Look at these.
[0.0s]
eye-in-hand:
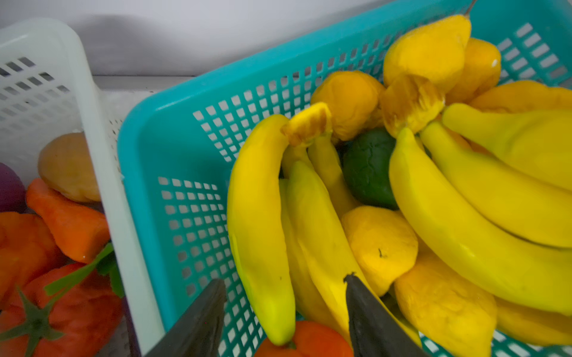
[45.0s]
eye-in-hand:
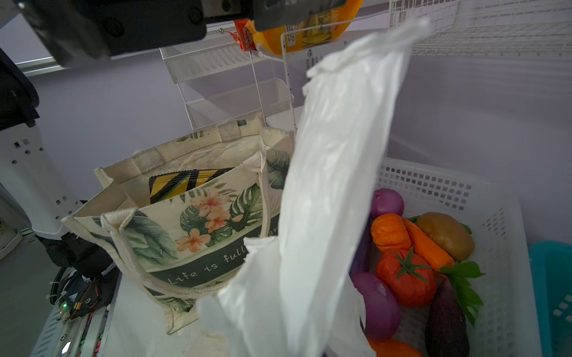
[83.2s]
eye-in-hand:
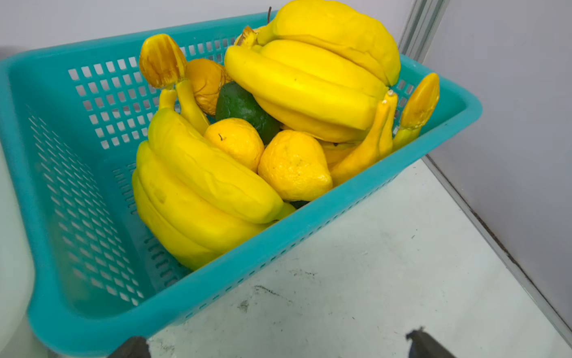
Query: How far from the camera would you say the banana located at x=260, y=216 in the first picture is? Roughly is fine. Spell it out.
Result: One hundred twenty-four millimetres.
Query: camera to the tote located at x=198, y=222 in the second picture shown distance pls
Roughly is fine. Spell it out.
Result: Two hundred forty-six millimetres.
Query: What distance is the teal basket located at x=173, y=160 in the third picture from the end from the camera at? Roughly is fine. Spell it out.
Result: One hundred sixty millimetres.
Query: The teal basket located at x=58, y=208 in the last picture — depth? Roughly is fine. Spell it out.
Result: One hundred forty-nine millimetres.
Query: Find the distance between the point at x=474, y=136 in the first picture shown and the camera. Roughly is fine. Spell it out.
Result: One hundred seven millimetres.
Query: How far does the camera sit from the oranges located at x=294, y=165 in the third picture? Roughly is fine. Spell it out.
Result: Two hundred five millimetres.
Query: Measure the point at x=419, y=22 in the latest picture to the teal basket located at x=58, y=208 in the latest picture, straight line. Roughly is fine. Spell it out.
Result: Four hundred seventy-eight millimetres.
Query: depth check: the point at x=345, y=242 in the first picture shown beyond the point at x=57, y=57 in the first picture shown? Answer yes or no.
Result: No.
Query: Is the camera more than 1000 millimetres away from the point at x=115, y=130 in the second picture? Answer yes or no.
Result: No.
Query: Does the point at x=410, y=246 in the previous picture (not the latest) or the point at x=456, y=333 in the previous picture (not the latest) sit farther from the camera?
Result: The point at x=410, y=246 in the previous picture (not the latest).
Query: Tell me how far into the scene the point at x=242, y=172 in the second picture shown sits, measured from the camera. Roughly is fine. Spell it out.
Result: Two hundred thirty-eight millimetres.
